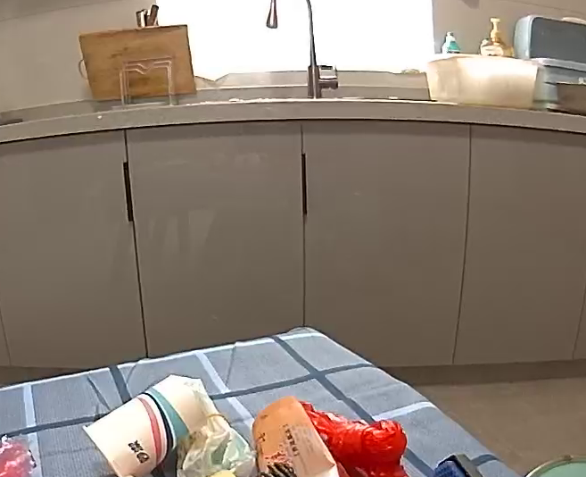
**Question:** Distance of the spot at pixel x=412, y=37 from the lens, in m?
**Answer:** 1.820 m

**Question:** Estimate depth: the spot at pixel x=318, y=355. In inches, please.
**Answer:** 26.0 in

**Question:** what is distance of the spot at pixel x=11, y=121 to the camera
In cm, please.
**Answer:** 164.2 cm

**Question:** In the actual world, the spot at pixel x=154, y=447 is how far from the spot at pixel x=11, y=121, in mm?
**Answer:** 1598 mm

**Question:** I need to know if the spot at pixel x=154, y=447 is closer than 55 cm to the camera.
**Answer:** yes

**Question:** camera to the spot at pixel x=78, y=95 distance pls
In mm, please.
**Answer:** 1805 mm

